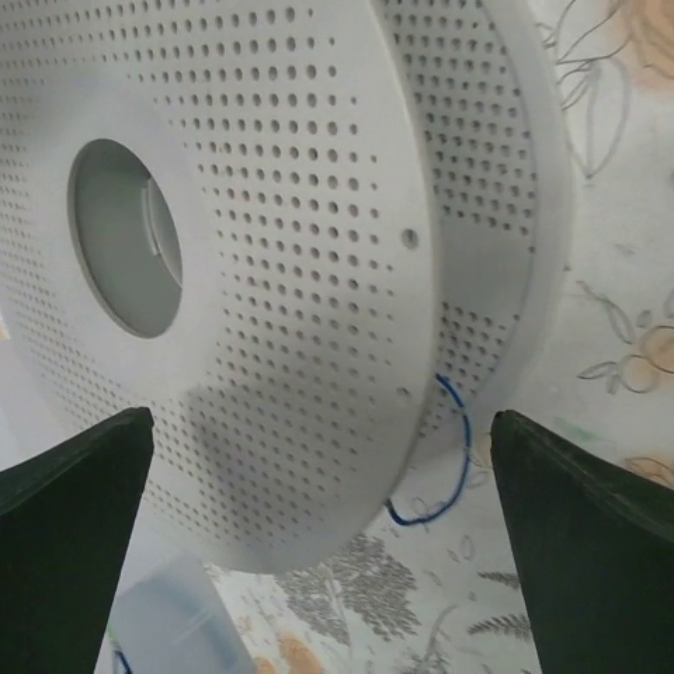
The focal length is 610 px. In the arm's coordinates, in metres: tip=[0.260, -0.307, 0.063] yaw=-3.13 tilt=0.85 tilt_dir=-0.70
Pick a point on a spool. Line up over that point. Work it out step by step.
Spool: pixel (295, 211)
Going straight down, the gripper lands at: (322, 419)
Gap right in the picture ≈ 0.007 m (measured in the arm's xy plane; from this camera angle, the point appears left of the landing spot)
Gap up in the picture ≈ 0.052 m
Picture right, in the arm's axes = (cos(yaw), sin(yaw)) = (cos(-3.13), sin(-3.13)) = (-1.000, -0.012)
Picture up, in the arm's axes = (-sin(yaw), cos(yaw)) = (0.012, -1.000)
Move = gap right × picture right + gap up × picture up = 0.007 × (-1.000, -0.012) + 0.052 × (0.012, -1.000) = (-0.006, -0.052) m
Goal = tip + move = (0.260, -0.307) + (-0.006, -0.052) = (0.254, -0.359) m
Distance to move = √((-0.006)² + (-0.052)²) = 0.052 m
Lined up before moving (within 0.02 m)? 0.052 ≥ 0.02, so no
